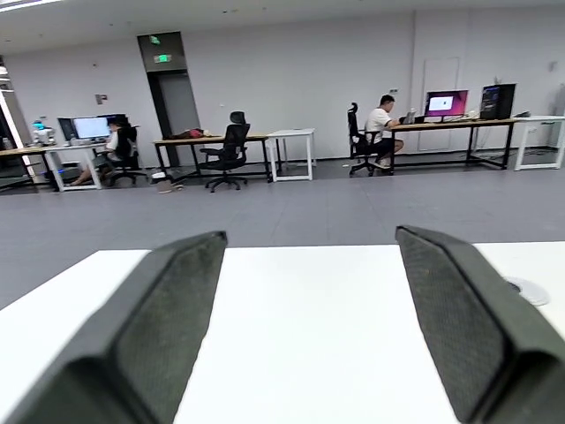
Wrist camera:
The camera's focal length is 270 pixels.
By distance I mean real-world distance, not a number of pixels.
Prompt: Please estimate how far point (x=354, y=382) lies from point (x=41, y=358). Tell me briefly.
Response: roughly 0.357 meters

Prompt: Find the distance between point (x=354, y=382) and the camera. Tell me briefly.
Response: 0.258 meters.

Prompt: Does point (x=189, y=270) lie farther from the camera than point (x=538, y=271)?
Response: no

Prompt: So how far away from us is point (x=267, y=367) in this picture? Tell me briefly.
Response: Roughly 0.280 meters from the viewpoint.

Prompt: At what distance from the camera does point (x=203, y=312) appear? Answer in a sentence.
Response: Point (x=203, y=312) sits about 0.082 meters away.

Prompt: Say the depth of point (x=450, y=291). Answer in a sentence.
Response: Its depth is about 0.066 meters.

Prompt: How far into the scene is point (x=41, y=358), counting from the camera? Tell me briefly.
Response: 0.309 meters from the camera.

